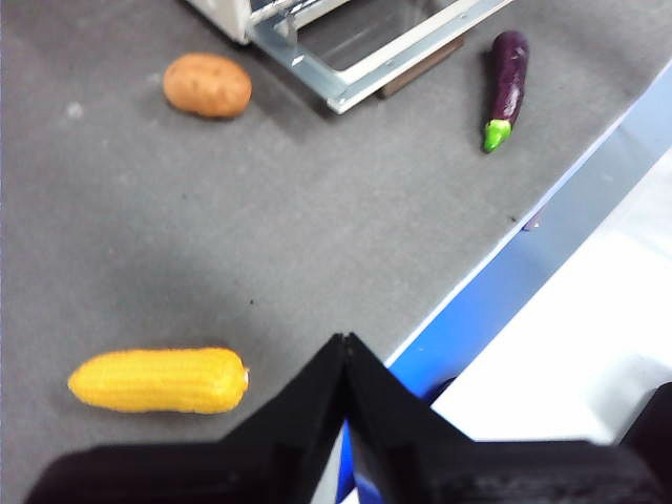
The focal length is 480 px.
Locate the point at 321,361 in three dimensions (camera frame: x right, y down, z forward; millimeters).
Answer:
(-5, 25, 110)

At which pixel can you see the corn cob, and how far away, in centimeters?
(161, 379), 35.0 centimeters

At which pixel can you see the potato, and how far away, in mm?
(208, 85), 480 mm

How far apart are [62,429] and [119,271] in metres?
0.14

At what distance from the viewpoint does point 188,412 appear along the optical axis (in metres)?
0.38

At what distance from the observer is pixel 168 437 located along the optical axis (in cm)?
37.2

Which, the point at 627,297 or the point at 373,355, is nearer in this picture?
the point at 373,355

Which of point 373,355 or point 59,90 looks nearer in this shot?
point 373,355

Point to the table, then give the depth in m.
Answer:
(264, 201), 0.476 m

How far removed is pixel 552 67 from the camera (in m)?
0.57

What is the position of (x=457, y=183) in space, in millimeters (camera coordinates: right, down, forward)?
(117, -72, 492)

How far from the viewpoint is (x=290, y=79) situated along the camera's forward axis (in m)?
0.55

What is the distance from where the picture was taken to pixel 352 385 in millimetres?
104

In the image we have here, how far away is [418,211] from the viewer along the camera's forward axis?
18.71 inches

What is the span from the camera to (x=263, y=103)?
535mm

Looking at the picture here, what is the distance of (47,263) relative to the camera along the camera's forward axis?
0.44 metres

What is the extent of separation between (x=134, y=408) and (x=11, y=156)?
0.31m

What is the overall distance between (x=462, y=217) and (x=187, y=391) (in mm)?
296

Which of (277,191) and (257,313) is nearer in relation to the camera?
(257,313)

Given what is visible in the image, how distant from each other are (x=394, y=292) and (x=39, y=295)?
0.32 meters
